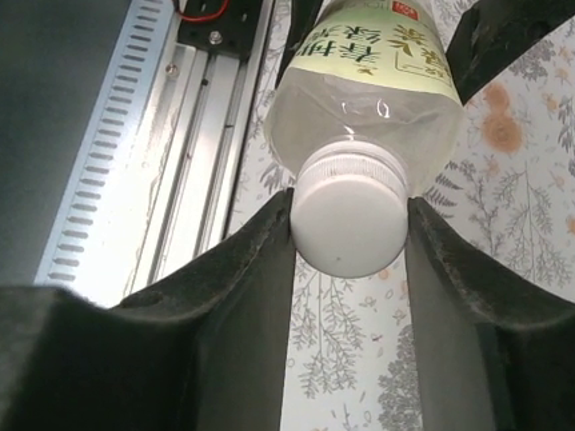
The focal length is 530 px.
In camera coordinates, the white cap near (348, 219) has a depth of 5 inches.
